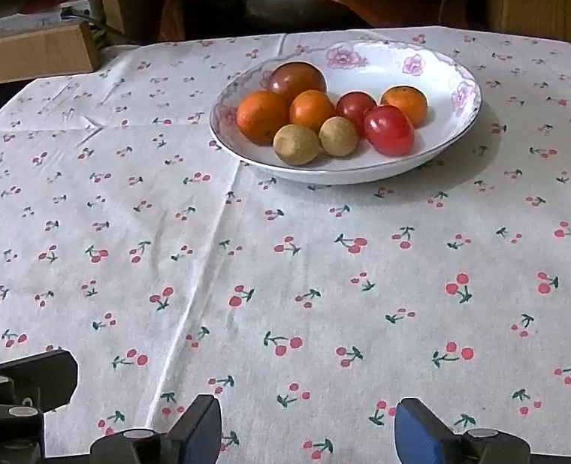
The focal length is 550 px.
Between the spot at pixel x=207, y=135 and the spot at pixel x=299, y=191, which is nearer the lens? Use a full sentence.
In this photo, of the spot at pixel x=299, y=191 and the spot at pixel x=207, y=135, the one closer to the camera is the spot at pixel x=299, y=191.

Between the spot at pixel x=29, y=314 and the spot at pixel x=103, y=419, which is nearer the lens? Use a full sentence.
In this photo, of the spot at pixel x=103, y=419 and the spot at pixel x=29, y=314, the one closer to the camera is the spot at pixel x=103, y=419.

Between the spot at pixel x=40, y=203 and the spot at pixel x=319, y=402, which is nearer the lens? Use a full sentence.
In this photo, of the spot at pixel x=319, y=402 and the spot at pixel x=40, y=203, the one closer to the camera is the spot at pixel x=319, y=402.

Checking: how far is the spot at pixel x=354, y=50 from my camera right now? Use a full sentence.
The spot at pixel x=354, y=50 lies at roughly 432 mm from the camera.

